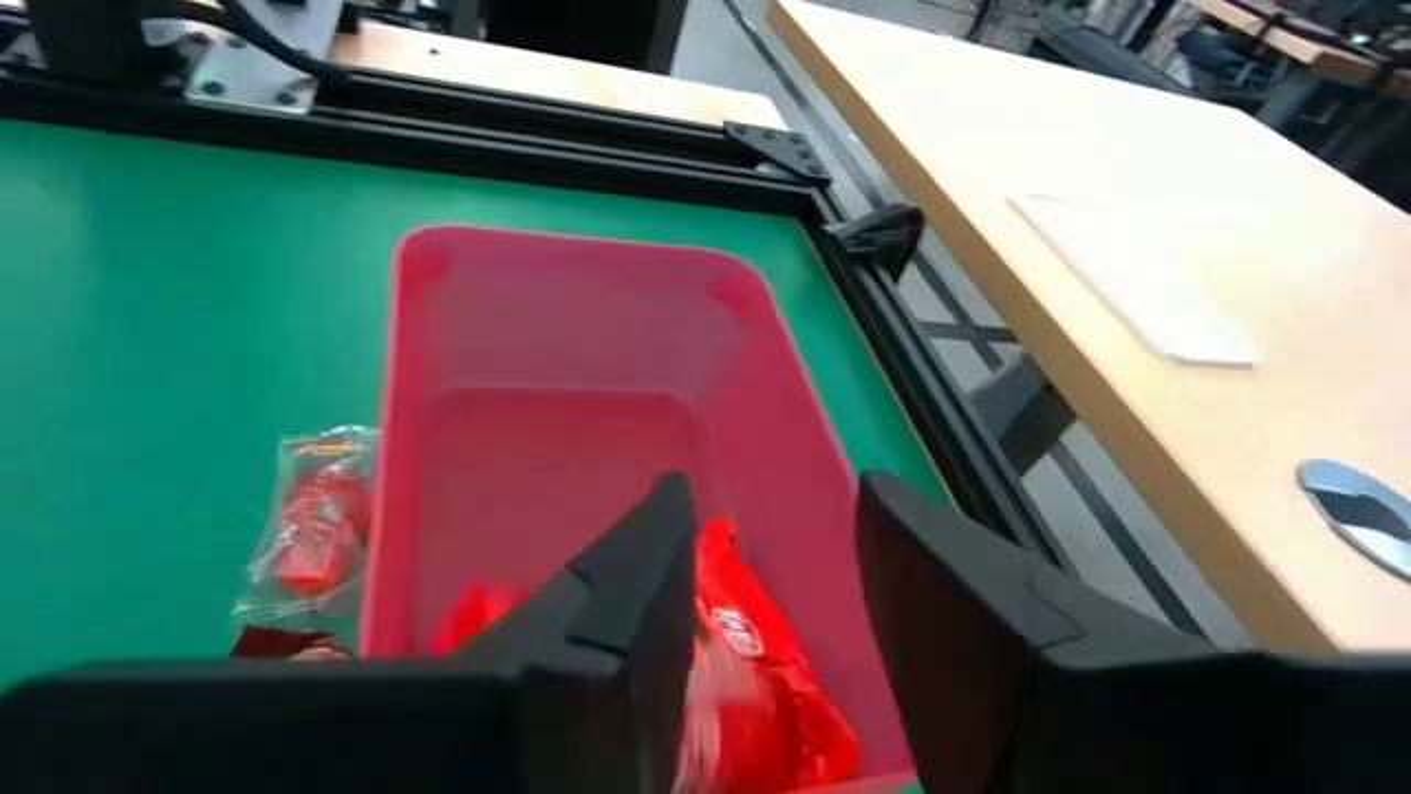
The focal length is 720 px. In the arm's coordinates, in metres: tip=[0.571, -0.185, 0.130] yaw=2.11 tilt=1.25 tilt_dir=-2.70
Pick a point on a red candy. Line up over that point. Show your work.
Red candy: at (739, 642)
Spot straight below the gripper: below the image
Gap right in the image ≈ 0.029 m
Gap up in the image ≈ 0.041 m
Image right, in the arm's axes = (cos(yaw), sin(yaw)) = (cos(2.11), sin(2.11)) = (-0.513, 0.858)
Image up, in the arm's axes = (-sin(yaw), cos(yaw)) = (-0.858, -0.513)
Move = gap right × image right + gap up × image up = 0.029 × (-0.513, 0.858) + 0.041 × (-0.858, -0.513) = (-0.050, 0.004) m
Goal = tip + move = (0.571, -0.185) + (-0.050, 0.004) = (0.521, -0.181) m
Distance to move = √((-0.050)² + 0.004²) = 0.050 m
Lined up before moving (within 0.02 m)? 0.050 ≥ 0.02, so no
